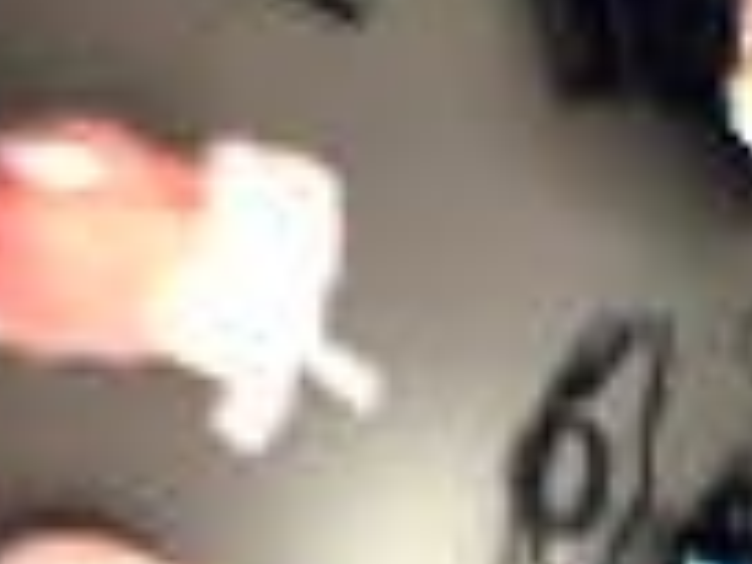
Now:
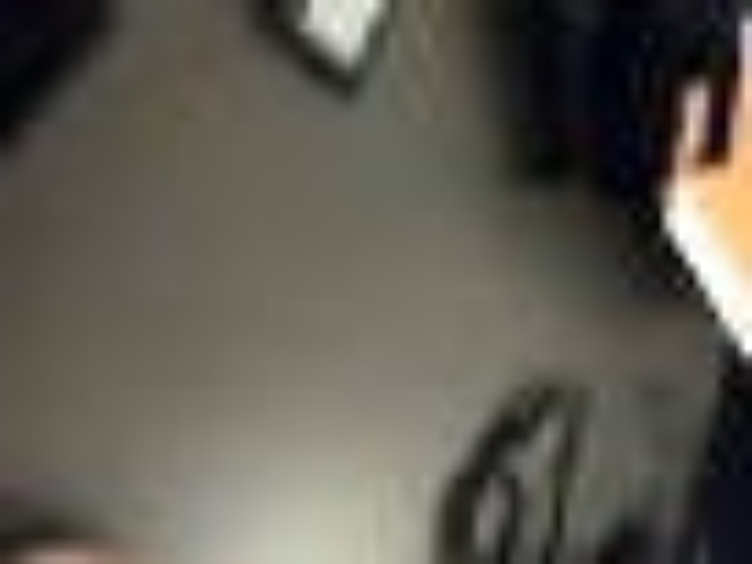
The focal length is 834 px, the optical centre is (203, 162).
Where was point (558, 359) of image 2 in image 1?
[634, 290]
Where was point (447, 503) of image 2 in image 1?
[517, 458]
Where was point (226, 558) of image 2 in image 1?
[255, 536]
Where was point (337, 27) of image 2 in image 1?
out of view
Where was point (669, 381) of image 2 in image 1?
out of view
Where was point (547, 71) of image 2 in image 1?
out of view
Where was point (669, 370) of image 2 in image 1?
out of view
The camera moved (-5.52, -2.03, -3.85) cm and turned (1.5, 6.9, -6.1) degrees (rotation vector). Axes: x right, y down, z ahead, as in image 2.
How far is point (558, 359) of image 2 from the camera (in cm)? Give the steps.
In image 1: (634, 290)
Lens distortion: too large to triangulate
Depth ≈ 63.4 cm
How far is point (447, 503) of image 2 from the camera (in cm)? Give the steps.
In image 1: (517, 458)
Lens distortion: too large to triangulate
Depth ≈ 55.9 cm
